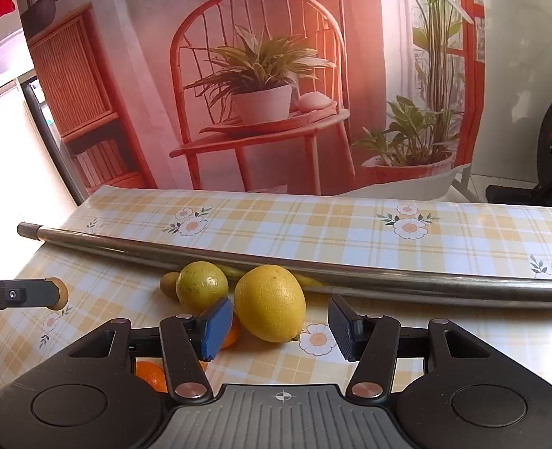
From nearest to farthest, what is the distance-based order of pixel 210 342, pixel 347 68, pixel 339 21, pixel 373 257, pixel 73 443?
pixel 73 443
pixel 210 342
pixel 373 257
pixel 339 21
pixel 347 68

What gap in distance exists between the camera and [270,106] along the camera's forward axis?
67.0cm

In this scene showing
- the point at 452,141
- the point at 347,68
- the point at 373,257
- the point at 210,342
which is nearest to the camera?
the point at 210,342

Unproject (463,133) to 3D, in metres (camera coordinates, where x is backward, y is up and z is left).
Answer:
(-0.793, 0.297, -0.597)

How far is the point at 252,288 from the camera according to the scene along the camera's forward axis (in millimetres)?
216

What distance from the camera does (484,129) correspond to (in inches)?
38.66

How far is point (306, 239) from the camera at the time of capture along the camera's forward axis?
325 millimetres

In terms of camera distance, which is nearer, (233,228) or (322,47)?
(233,228)

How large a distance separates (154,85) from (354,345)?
680 mm

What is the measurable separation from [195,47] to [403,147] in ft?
2.06

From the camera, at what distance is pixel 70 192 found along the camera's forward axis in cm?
118.7

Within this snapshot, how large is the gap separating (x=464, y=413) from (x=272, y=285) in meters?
0.18

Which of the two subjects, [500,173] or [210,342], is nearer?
[210,342]

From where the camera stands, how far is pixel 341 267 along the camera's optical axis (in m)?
0.24

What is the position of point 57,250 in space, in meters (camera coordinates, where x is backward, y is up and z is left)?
(-0.400, -0.041, 0.363)

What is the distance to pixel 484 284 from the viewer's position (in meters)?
0.20

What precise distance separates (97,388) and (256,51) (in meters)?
0.68

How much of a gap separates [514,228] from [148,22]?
2.432 ft

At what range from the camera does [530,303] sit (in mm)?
181

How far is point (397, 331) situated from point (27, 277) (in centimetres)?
52.9

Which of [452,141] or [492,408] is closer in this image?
[492,408]

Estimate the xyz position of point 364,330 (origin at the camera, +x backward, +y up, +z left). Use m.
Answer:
(-0.098, -0.037, -0.031)

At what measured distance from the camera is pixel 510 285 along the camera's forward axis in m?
0.19
